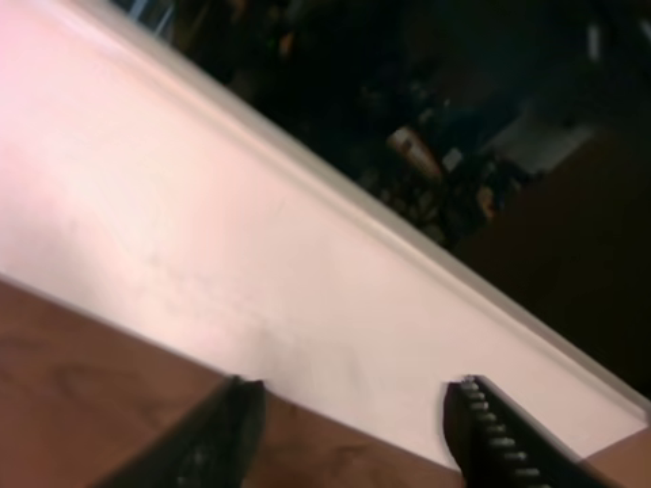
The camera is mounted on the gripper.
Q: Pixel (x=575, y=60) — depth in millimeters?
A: 1342mm
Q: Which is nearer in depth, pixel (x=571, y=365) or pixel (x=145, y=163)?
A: Pixel (x=145, y=163)
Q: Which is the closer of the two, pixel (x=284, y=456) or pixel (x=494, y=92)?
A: Pixel (x=284, y=456)
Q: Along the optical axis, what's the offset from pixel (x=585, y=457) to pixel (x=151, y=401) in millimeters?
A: -309mm
